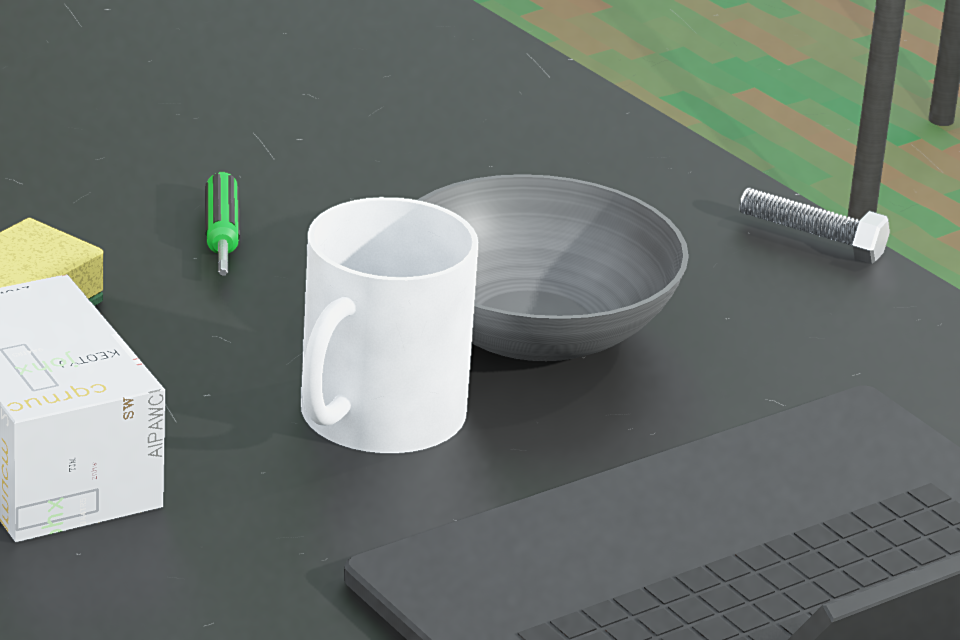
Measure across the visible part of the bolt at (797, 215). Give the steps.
Actual size ≈ 9.1 cm
Opposite edges: (741, 198), (886, 242)
Apparent size = √((886 - 741)² + (242 - 198)²) = 152 px
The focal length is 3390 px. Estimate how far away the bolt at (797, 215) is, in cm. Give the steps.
Distance = focal length · actual size / apparent size = 3390 · 9.1 / 152 = 203.0 cm
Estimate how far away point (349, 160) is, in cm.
204.4
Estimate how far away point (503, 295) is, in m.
1.906
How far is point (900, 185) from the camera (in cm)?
354.1
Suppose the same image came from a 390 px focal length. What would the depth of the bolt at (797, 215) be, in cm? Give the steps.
Distance = focal length · actual size / apparent size = 390 · 9.1 / 152 = 23.3 cm
